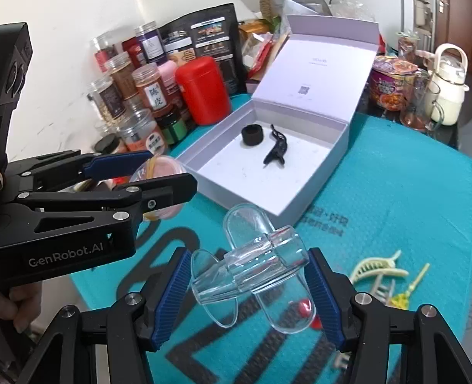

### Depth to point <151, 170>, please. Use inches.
6.5 inches

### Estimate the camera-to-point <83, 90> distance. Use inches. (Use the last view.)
18.6 inches

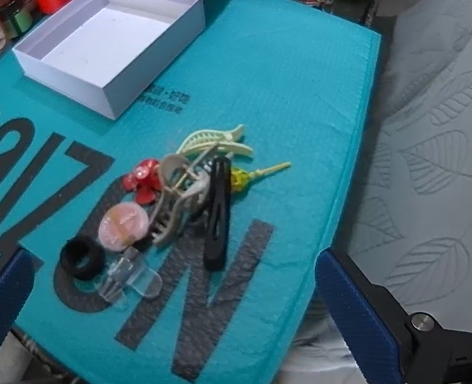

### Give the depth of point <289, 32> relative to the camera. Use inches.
18.7 inches

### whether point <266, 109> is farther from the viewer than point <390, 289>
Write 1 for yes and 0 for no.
1

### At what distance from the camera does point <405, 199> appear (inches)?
16.3 inches

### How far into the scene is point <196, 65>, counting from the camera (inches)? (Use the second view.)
17.9 inches

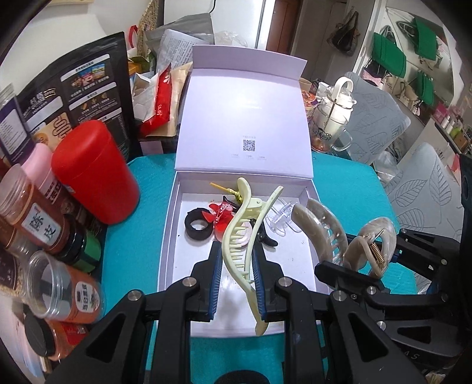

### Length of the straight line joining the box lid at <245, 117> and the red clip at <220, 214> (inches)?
6.4 inches

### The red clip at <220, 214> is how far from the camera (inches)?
9.7 inches

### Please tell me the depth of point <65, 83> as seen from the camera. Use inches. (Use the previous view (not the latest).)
16.0 inches

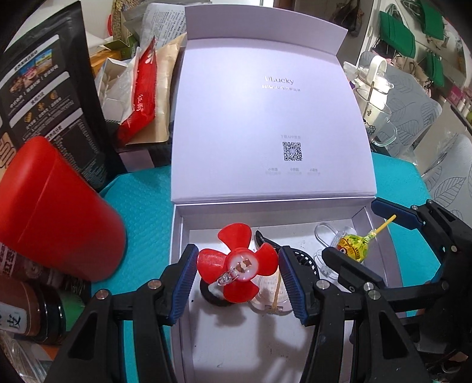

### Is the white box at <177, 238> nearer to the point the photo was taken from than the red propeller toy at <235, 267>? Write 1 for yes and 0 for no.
0

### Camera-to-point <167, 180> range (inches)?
8.9 inches

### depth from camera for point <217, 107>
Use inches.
6.6 inches

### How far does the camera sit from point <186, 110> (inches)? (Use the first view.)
23.0 inches

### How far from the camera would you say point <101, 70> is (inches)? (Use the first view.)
18.6 inches

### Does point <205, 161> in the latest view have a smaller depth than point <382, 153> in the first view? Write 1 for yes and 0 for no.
1

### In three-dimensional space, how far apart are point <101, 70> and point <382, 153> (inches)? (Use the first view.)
26.1 inches

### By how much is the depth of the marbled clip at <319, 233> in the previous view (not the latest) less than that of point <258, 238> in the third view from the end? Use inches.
8.6 inches

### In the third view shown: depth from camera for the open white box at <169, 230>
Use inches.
8.9 inches

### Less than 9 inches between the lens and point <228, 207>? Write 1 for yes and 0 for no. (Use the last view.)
1

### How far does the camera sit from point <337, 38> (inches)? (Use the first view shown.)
16.2 inches

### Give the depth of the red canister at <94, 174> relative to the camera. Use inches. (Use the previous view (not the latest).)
6.9 inches

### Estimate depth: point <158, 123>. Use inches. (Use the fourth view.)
7.3 inches

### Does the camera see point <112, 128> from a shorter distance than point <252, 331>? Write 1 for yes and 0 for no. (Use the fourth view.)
0

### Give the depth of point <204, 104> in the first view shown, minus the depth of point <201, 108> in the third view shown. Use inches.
9.6 inches

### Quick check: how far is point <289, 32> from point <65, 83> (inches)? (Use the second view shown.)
13.3 inches

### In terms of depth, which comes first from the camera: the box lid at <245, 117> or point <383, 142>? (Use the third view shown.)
the box lid at <245, 117>

